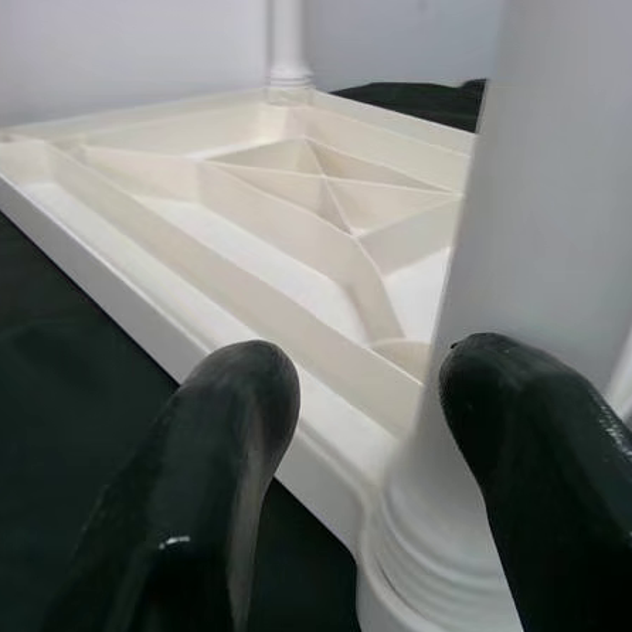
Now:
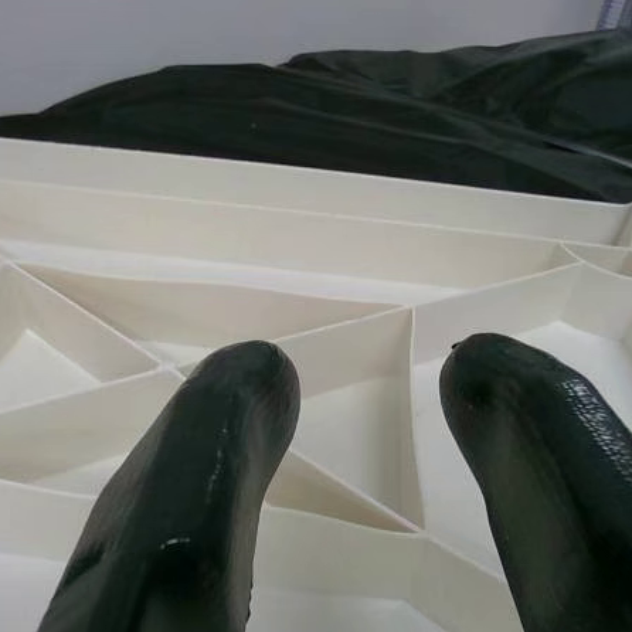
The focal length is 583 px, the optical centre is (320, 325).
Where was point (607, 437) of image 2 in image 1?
on the gripper
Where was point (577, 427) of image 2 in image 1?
on the gripper
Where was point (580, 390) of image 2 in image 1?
on the gripper
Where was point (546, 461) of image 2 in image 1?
on the gripper
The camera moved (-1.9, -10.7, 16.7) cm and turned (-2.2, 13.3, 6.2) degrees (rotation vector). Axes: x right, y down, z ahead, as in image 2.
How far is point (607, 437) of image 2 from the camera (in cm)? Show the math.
Same point in image 1: it moves with the camera, so can't triangulate
Depth ≈ 6.5 cm
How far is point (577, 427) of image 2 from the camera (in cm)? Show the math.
Same point in image 1: it moves with the camera, so can't triangulate
Depth ≈ 6.7 cm
